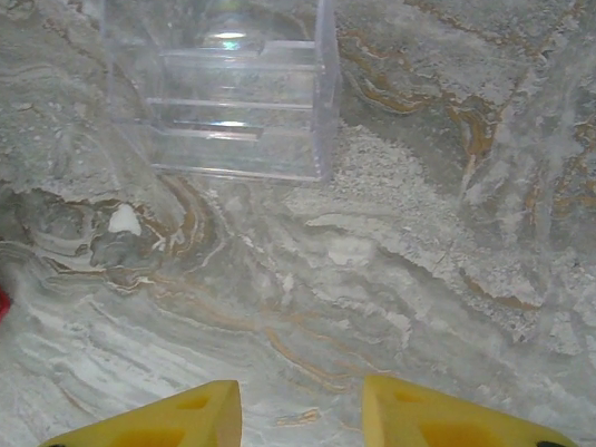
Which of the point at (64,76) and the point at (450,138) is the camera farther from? the point at (64,76)
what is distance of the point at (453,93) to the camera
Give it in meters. around 0.22 m
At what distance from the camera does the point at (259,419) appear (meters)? around 0.23 m
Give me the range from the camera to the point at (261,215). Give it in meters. around 0.24 m
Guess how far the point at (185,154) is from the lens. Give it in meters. around 0.25 m
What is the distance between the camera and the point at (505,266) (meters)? around 0.21 m
